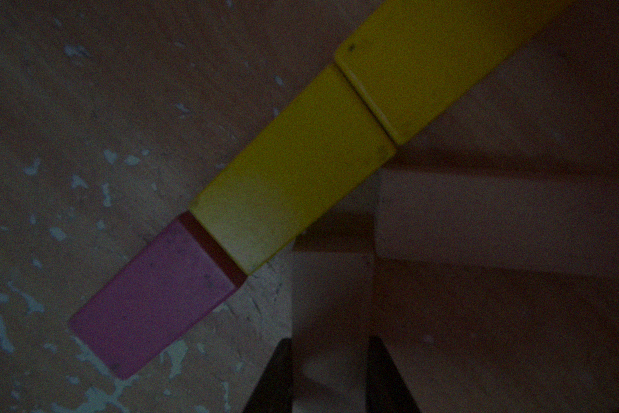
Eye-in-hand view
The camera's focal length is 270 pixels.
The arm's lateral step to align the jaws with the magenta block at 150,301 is 6.0 cm left.
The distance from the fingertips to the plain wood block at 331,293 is 2.6 cm.
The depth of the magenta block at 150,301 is 8.9 cm.
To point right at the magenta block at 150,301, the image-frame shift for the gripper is up.
